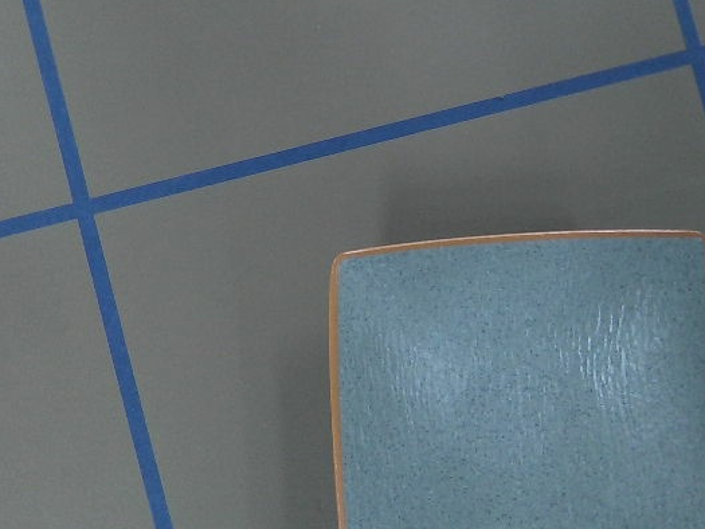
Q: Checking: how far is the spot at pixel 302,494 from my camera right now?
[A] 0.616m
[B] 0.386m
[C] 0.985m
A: B
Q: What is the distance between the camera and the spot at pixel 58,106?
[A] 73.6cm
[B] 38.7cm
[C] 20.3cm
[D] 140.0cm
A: B
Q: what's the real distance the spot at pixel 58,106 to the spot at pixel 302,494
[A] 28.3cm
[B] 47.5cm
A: A
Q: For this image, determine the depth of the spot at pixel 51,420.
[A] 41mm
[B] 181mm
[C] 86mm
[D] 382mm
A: D
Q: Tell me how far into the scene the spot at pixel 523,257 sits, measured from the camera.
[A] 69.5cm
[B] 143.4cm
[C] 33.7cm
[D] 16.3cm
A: C
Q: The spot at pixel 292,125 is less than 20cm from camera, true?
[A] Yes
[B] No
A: B
